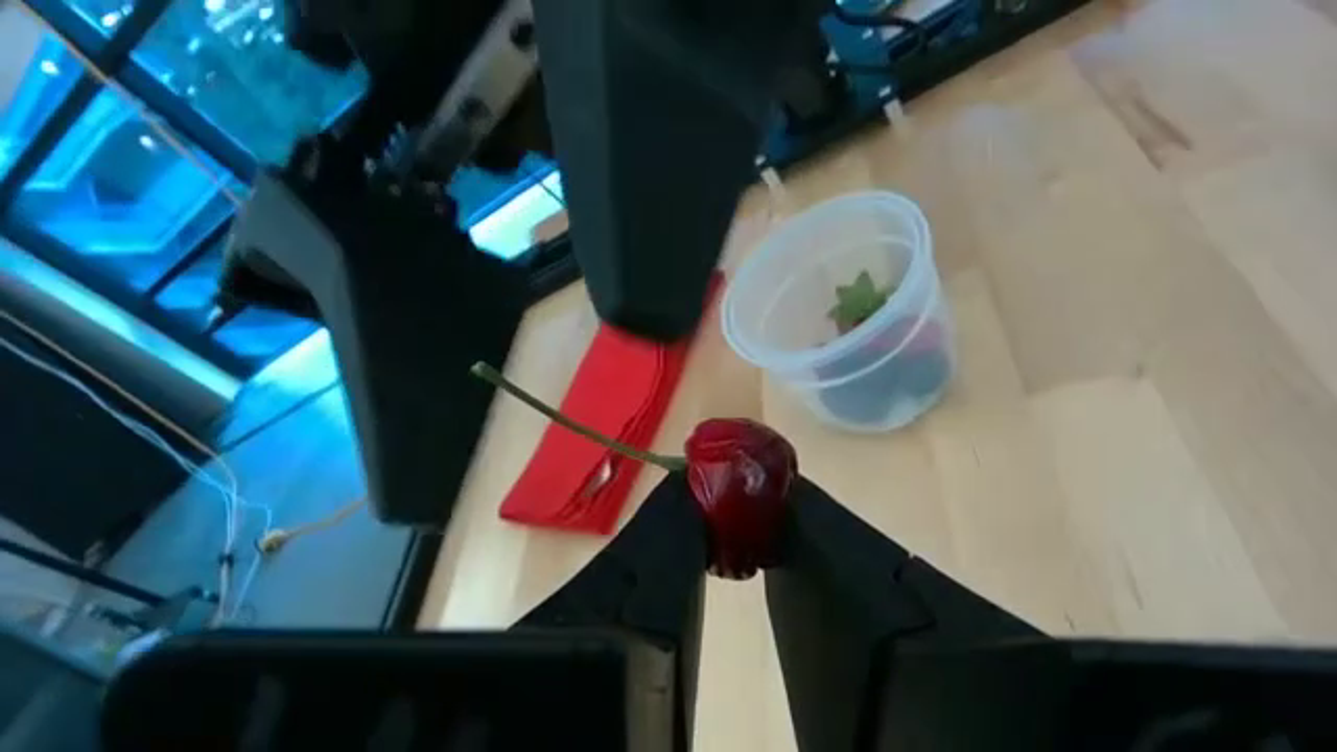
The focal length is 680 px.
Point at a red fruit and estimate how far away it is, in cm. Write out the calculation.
Location: (740, 456)
Edge pixels: (741, 418), (741, 577)
Size in pixels = 577 - 418 = 159 px
Real size ≈ 2.2 cm
Depth = focal length · real size / size in pixels = 680 · 2.2 / 159 = 9.4 cm
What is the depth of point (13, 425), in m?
3.114
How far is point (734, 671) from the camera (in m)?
0.321
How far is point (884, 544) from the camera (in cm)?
7.5
